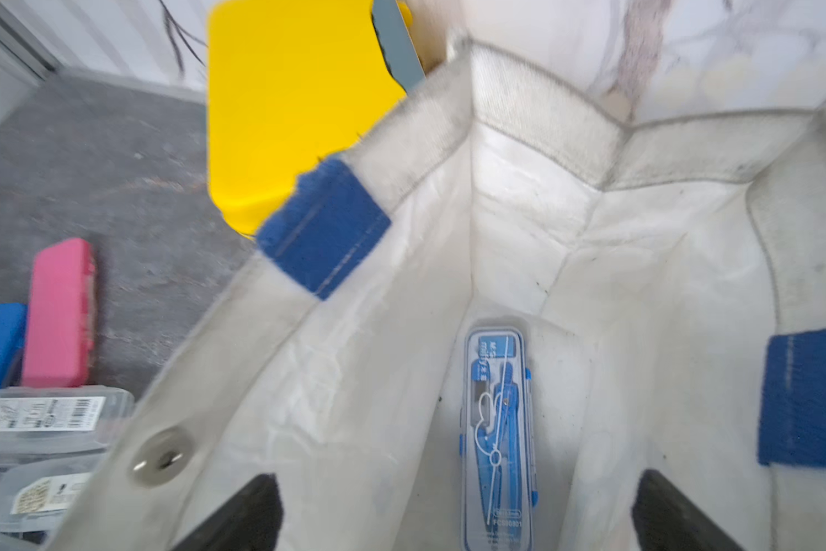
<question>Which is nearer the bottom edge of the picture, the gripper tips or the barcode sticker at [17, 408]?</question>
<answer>The gripper tips are closer to the bottom edge than the barcode sticker at [17, 408].</answer>
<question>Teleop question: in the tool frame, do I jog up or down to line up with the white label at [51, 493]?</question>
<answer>You'd move down.</answer>
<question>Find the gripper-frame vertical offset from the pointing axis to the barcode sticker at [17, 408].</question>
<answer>It's 13.2 centimetres down in the gripper's frame.</answer>
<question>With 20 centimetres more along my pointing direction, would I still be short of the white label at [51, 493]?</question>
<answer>no</answer>
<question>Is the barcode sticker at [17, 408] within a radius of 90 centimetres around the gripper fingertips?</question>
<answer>yes</answer>
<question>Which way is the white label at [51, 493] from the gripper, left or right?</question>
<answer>The answer is left.</answer>
